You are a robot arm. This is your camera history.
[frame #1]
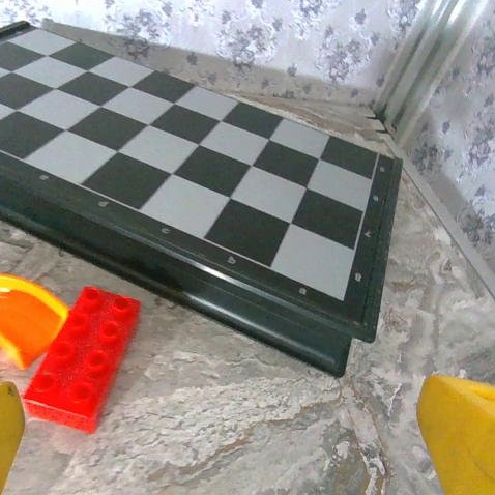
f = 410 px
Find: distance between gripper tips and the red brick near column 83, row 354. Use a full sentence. Measured at the fingertips, my distance to the red brick near column 83, row 354 is 113 mm.
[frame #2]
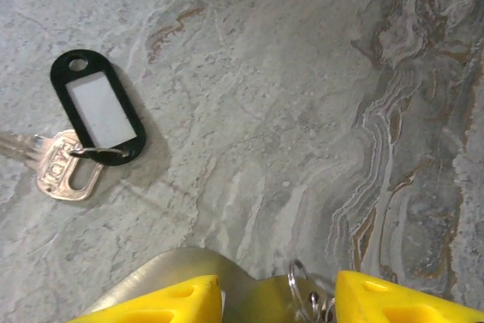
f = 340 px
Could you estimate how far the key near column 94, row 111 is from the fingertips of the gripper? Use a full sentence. The gap from the gripper tips to the key near column 94, row 111 is around 92 mm.
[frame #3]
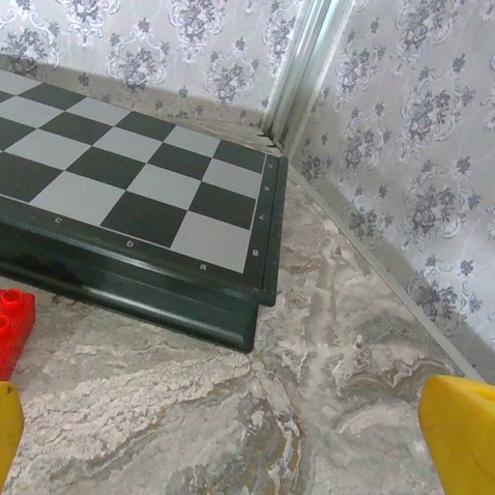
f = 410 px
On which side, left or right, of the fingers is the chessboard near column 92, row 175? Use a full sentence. The lateral correction needed for the chessboard near column 92, row 175 is to the left.
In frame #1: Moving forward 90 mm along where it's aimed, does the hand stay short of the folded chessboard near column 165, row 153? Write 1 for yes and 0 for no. 1
